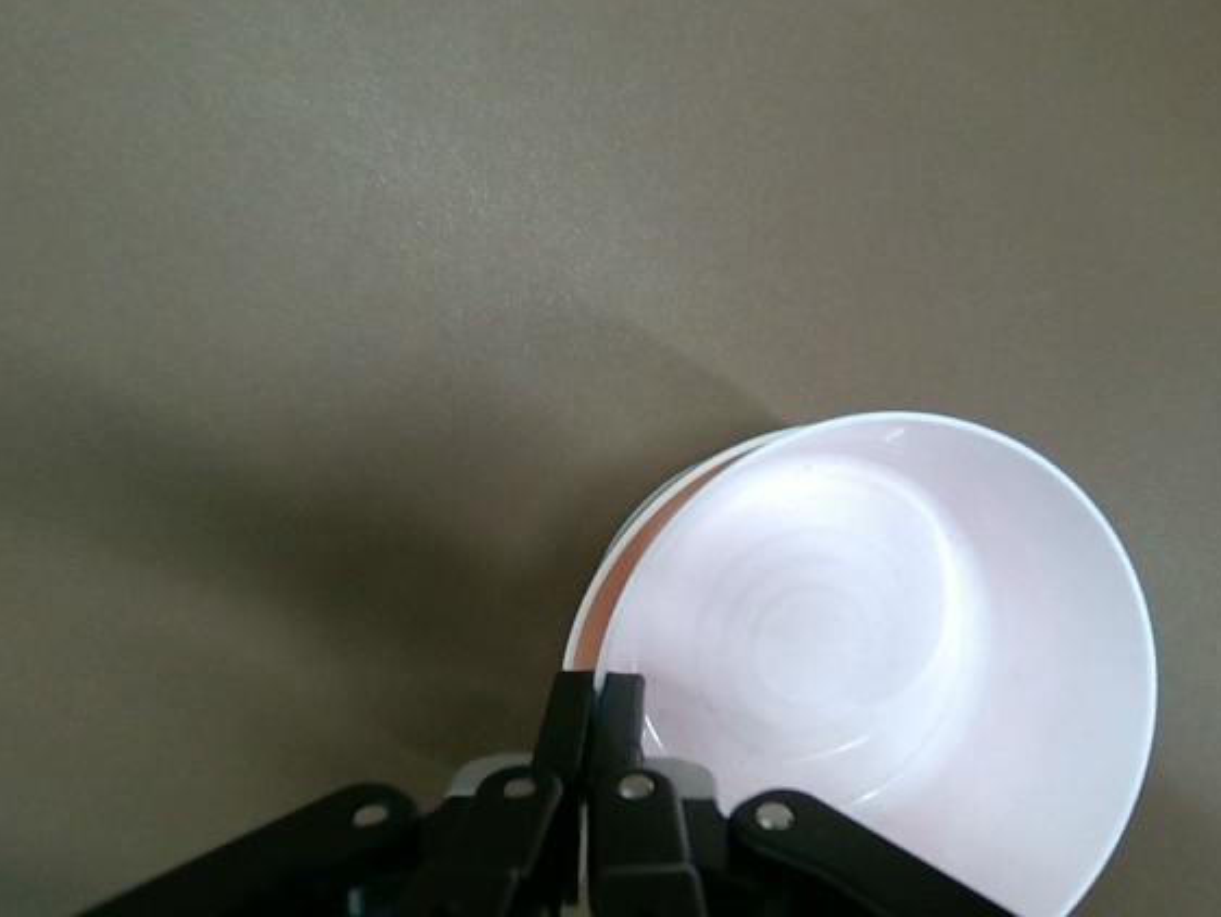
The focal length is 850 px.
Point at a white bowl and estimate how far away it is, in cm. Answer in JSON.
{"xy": [876, 613], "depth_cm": 20.8}
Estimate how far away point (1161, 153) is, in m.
0.243
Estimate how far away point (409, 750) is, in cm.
21.1
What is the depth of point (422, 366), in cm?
20.4
